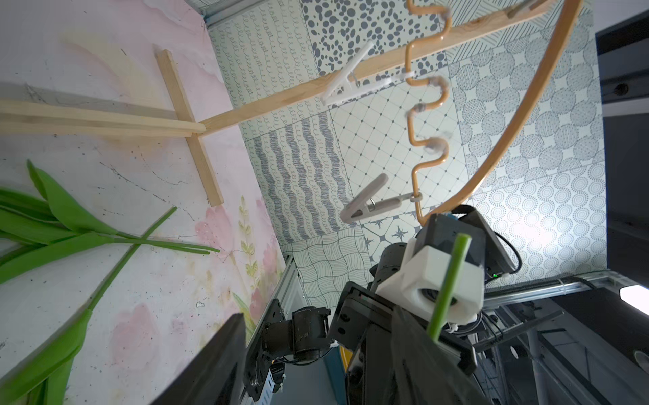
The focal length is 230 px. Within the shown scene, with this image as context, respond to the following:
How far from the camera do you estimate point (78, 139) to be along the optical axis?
0.255m

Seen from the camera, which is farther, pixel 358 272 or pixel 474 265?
pixel 358 272

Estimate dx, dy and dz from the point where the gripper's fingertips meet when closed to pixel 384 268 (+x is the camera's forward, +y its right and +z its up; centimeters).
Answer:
(15.2, 7.1, -2.2)

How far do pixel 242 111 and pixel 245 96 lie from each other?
36.2 centimetres

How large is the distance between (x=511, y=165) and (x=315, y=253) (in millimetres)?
640

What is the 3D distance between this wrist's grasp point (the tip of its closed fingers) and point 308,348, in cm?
38.3

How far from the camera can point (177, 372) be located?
300 millimetres

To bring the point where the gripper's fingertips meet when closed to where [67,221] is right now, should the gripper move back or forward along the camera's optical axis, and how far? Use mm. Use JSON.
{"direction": "forward", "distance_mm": 117}

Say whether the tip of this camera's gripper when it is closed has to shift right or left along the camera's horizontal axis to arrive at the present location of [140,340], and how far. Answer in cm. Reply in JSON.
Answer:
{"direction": "left", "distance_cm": 21.1}

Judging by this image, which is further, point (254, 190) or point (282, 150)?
point (282, 150)

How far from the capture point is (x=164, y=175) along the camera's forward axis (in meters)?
0.358

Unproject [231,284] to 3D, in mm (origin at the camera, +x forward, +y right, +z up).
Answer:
(452, -175, -161)

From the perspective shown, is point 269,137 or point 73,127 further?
point 269,137

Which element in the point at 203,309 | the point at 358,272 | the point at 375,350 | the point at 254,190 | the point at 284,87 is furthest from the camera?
the point at 358,272

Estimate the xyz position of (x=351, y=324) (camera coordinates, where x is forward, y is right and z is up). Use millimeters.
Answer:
(174, 24, -91)

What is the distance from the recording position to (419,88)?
0.639m

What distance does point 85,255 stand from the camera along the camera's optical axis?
0.777 ft

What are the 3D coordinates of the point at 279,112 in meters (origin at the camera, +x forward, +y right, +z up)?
(0.710, -0.126, 0.246)

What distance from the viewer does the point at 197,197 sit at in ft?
1.368

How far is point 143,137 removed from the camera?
339 millimetres

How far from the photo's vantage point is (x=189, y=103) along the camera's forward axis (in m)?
0.463

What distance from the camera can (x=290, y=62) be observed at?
67.6cm

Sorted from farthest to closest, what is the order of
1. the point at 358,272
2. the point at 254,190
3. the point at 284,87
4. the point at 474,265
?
the point at 358,272 > the point at 284,87 > the point at 254,190 > the point at 474,265

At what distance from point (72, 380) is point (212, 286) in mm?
196

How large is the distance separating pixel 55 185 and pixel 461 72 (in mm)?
803

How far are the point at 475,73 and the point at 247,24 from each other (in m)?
0.656

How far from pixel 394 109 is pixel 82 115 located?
647 mm
